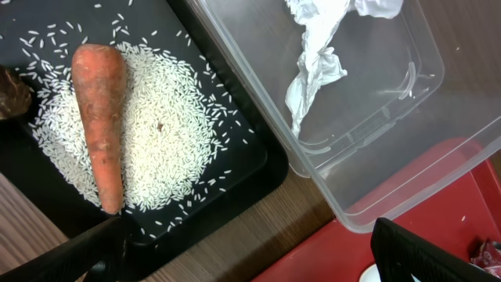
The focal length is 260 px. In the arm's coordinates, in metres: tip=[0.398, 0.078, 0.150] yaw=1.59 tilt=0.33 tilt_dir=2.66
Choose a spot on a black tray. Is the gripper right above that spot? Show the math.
Black tray: pixel (256, 160)
Going straight down, the gripper lands at: (224, 148)
Gap right in the picture ~ 0.033 m
Gap up in the picture ~ -0.013 m
Picture right, in the arm's axes = (cos(yaw), sin(yaw)) = (cos(1.59), sin(1.59)) = (-0.019, 1.000)
Picture up, in the arm's axes = (-sin(yaw), cos(yaw)) = (-1.000, -0.019)
Move = gap right * picture right + gap up * picture up = 0.033 * (-0.019, 1.000) + (-0.013) * (-1.000, -0.019) = (0.012, 0.033) m
New position = tip + move = (0.398, 0.078) + (0.012, 0.033) = (0.410, 0.111) m
Distance to move = sqrt(0.012**2 + 0.033**2) = 0.035 m
Lined up (within 0.02 m)? 0.035 >= 0.02, so no
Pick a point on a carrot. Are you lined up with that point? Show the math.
Carrot: pixel (98, 63)
Going straight down, the gripper lands at: (224, 148)
Gap right in the picture ~ -0.094 m
Gap up in the picture ~ 0.073 m
Picture right, in the arm's axes = (cos(yaw), sin(yaw)) = (cos(1.59), sin(1.59)) = (-0.019, 1.000)
Picture up, in the arm's axes = (-sin(yaw), cos(yaw)) = (-1.000, -0.019)
Move = gap right * picture right + gap up * picture up = -0.094 * (-0.019, 1.000) + 0.073 * (-1.000, -0.019) = (-0.071, -0.095) m
New position = tip + move = (0.398, 0.078) + (-0.071, -0.095) = (0.327, -0.017) m
Distance to move = sqrt((-0.071)**2 + (-0.095)**2) = 0.119 m
Lined up (within 0.02 m)? 0.119 >= 0.02, so no
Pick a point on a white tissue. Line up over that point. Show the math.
White tissue: pixel (318, 14)
Going straight down, the gripper lands at: (224, 148)
Gap right in the picture ~ 0.074 m
Gap up in the picture ~ 0.117 m
Picture right, in the arm's axes = (cos(yaw), sin(yaw)) = (cos(1.59), sin(1.59)) = (-0.019, 1.000)
Picture up, in the arm's axes = (-sin(yaw), cos(yaw)) = (-1.000, -0.019)
Move = gap right * picture right + gap up * picture up = 0.074 * (-0.019, 1.000) + 0.117 * (-1.000, -0.019) = (-0.118, 0.072) m
New position = tip + move = (0.398, 0.078) + (-0.118, 0.072) = (0.280, 0.150) m
Distance to move = sqrt((-0.118)**2 + 0.072**2) = 0.138 m
Already lined up (within 0.02 m)? 0.138 >= 0.02, so no
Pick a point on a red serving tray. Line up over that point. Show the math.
Red serving tray: pixel (455, 219)
Going straight down, the gripper lands at: (224, 148)
Gap right in the picture ~ 0.282 m
Gap up in the picture ~ -0.094 m
Picture right, in the arm's axes = (cos(yaw), sin(yaw)) = (cos(1.59), sin(1.59)) = (-0.019, 1.000)
Picture up, in the arm's axes = (-sin(yaw), cos(yaw)) = (-1.000, -0.019)
Move = gap right * picture right + gap up * picture up = 0.282 * (-0.019, 1.000) + (-0.094) * (-1.000, -0.019) = (0.089, 0.284) m
New position = tip + move = (0.398, 0.078) + (0.089, 0.284) = (0.487, 0.362) m
Distance to move = sqrt(0.089**2 + 0.284**2) = 0.298 m
Already lined up (within 0.02 m)? 0.298 >= 0.02, so no
